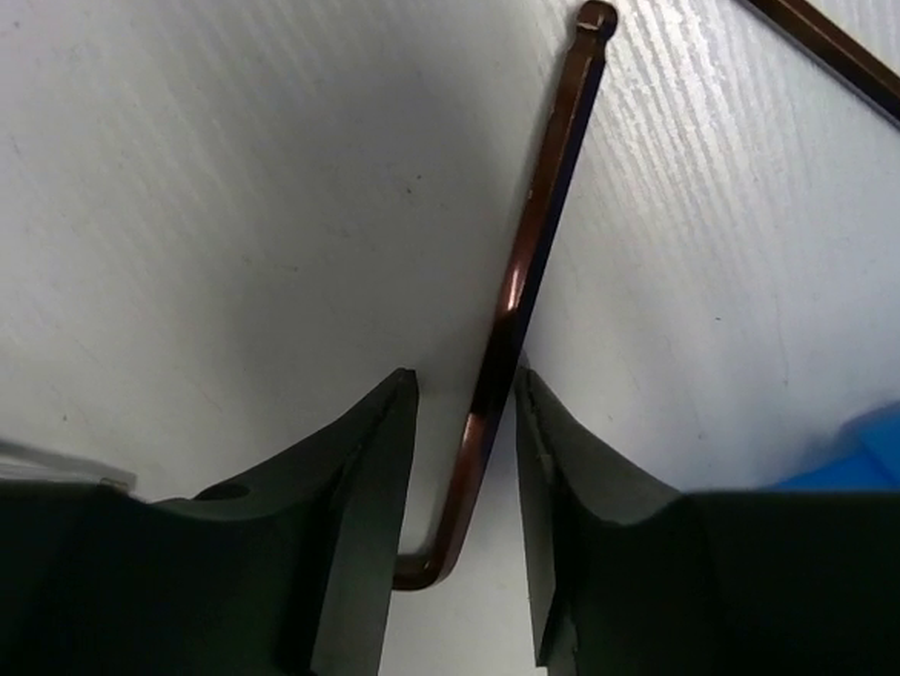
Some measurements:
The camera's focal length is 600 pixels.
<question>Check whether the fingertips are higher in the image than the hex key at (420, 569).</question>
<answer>Yes</answer>
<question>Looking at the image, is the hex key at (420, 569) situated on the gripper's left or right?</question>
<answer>Left</answer>
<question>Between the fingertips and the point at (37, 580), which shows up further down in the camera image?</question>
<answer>The point at (37, 580)</answer>
